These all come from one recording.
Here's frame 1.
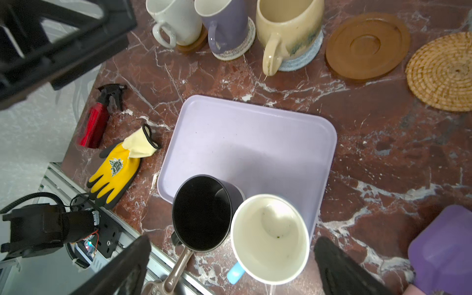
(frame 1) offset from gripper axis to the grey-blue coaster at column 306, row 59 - right by 5.6 inches and up by 3.4 inches
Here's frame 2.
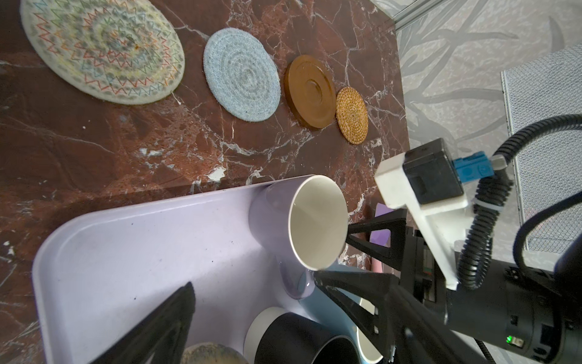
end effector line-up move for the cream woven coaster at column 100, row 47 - left by 6.2 inches and up by 4.1 inches
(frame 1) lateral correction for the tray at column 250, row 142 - right by 1.6 inches
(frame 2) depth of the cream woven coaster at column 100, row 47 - 6.8 inches
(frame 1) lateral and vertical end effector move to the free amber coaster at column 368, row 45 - right by 8.9 inches and up by 4.1 inches
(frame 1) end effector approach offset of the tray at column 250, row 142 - 8.7 inches
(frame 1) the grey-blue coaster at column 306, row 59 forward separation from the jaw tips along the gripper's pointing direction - 10.7 inches
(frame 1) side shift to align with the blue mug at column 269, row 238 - right by 2.5 inches
